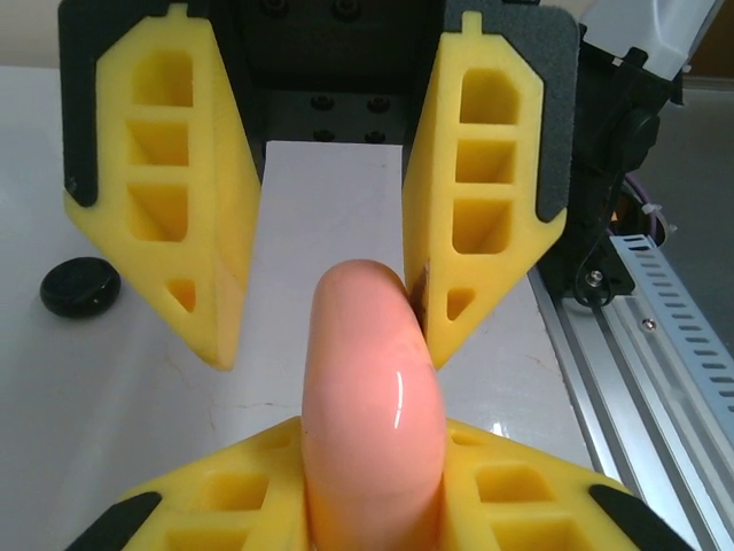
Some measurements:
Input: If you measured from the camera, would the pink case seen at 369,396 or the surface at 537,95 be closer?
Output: The pink case seen at 369,396.
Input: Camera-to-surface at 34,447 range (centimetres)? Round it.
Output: Approx. 25 cm.
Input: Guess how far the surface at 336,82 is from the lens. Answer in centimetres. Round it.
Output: Approx. 12 cm.
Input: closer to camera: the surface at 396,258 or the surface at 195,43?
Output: The surface at 195,43.
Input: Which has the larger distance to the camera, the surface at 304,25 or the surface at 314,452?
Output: The surface at 304,25.
